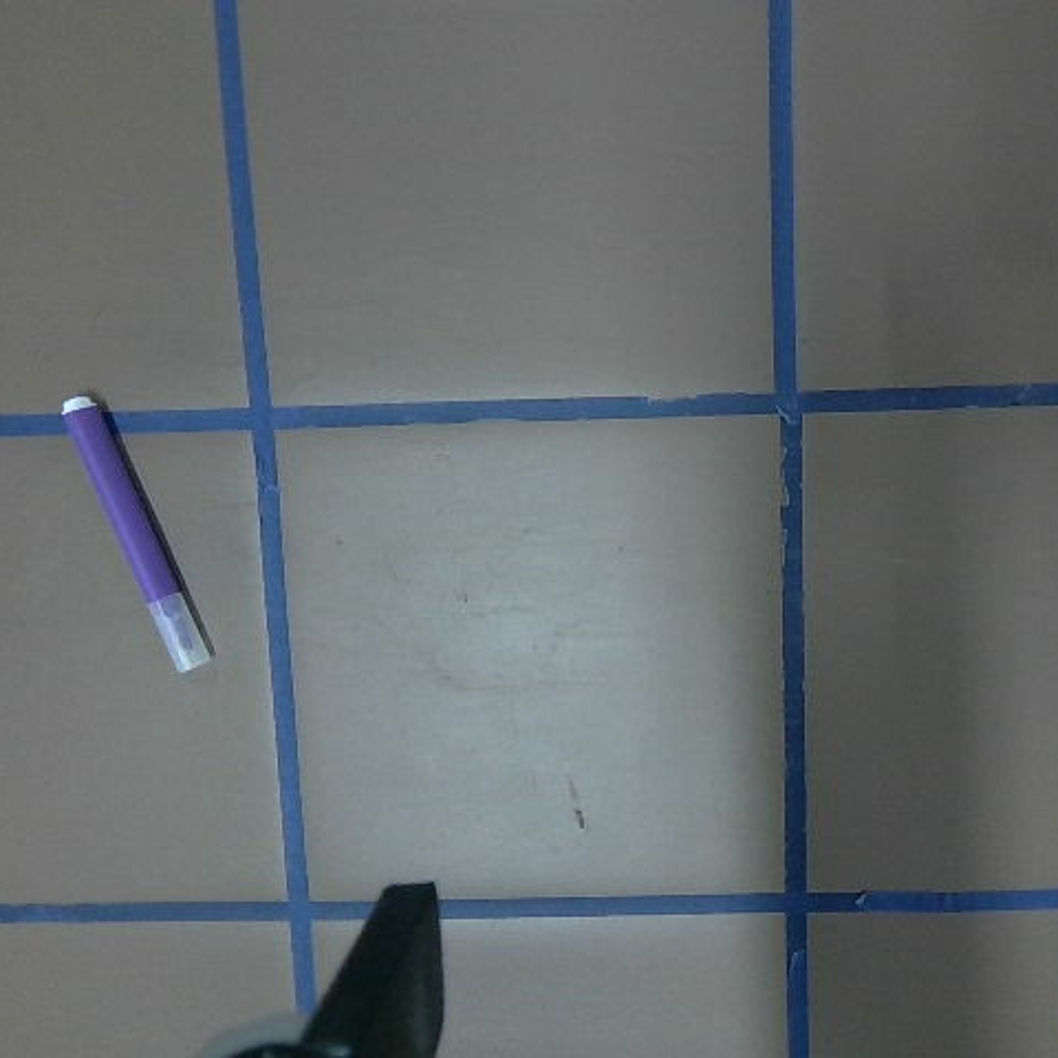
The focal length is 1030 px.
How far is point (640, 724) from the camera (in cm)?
49.3
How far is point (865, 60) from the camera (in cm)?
43.3
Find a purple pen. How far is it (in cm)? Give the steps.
Pixel: (133, 530)
Opposite edges: (74, 397), (195, 666)
Span in pixels = sqrt((195 - 74)**2 + (666 - 397)**2) = 295 px
Physical span ~ 13.6 cm
Depth = focal length * physical span / span in pixels = 1030 * 13.6 / 295 = 47.5 cm
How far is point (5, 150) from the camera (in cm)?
45.1
